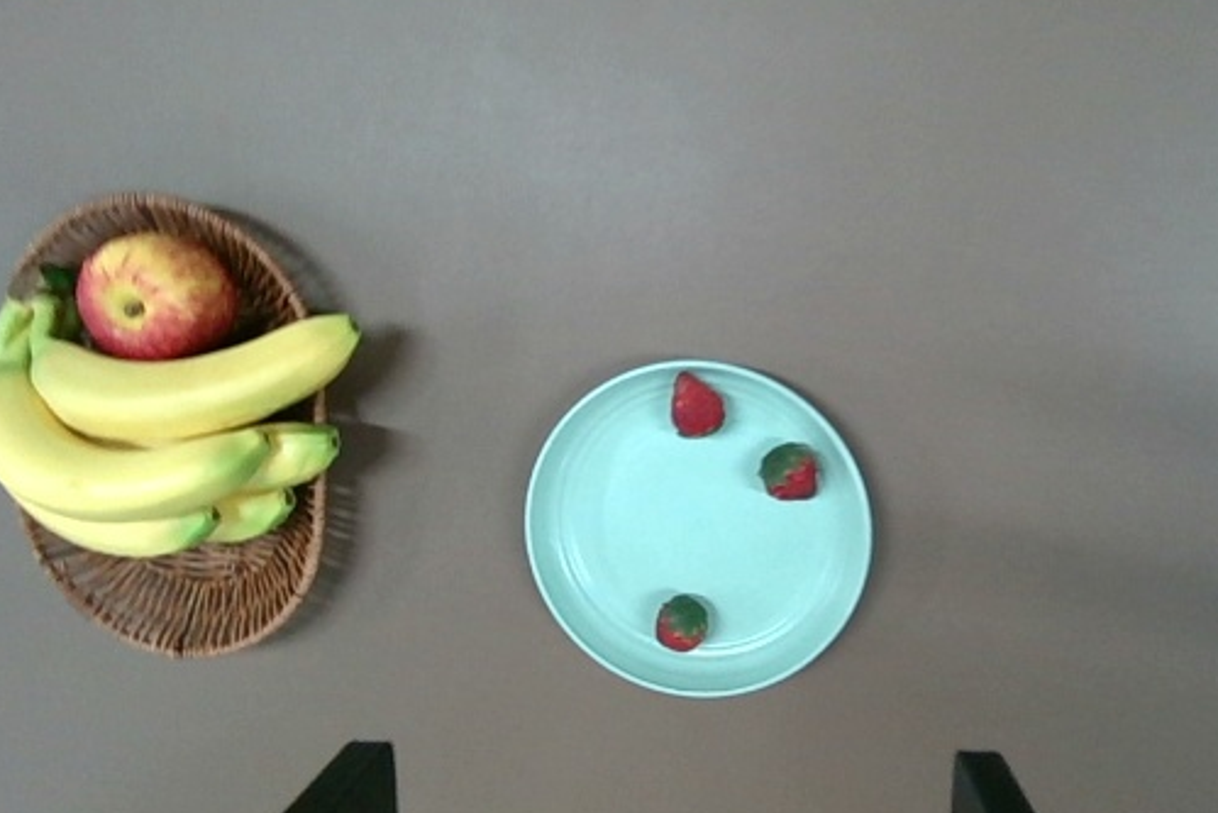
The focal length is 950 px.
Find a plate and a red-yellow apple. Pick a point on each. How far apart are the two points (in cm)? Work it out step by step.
Plate: at (621, 545), depth ≈ 57.0 cm
Red-yellow apple: at (157, 294), depth ≈ 50.1 cm
Gap across the image ≈ 27.8 cm
Depth gap = 57.0 - 50.1 = 6.9 cm
Distance = √(gap across the image² + depth gap²) = √(27.8² + 6.9²) = 28.6 cm
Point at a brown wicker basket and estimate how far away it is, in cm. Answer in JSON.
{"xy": [191, 584], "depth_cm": 60.3}
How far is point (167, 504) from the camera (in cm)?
49.5
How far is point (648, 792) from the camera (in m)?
0.603
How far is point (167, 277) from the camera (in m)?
0.501
